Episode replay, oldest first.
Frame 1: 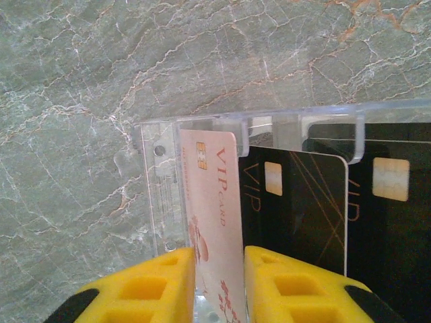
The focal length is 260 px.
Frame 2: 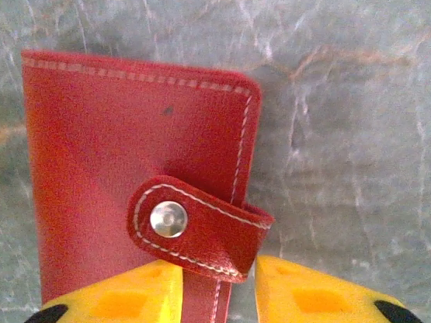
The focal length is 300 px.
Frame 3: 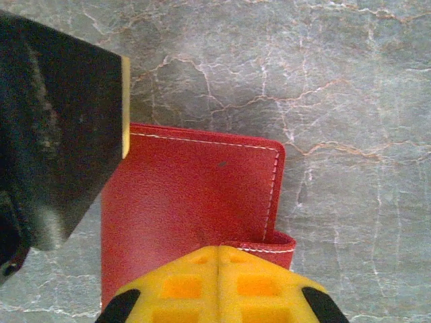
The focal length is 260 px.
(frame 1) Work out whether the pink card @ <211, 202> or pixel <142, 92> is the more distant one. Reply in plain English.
Pixel <142, 92> is deeper.
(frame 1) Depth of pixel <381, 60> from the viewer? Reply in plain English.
Somewhere near 151 millimetres.
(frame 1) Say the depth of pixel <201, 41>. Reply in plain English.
Depth: 149 millimetres.
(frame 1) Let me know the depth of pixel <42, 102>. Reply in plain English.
Estimated at 154 millimetres.
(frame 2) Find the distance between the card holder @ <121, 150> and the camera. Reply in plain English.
The camera is 91 millimetres from the card holder @ <121, 150>.
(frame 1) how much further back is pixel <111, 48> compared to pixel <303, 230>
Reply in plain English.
Pixel <111, 48> sits 67 millimetres further back.
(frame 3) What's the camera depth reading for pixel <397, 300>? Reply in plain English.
Pixel <397, 300> sits about 122 millimetres away.
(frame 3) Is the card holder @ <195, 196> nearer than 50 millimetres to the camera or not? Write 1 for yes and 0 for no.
0
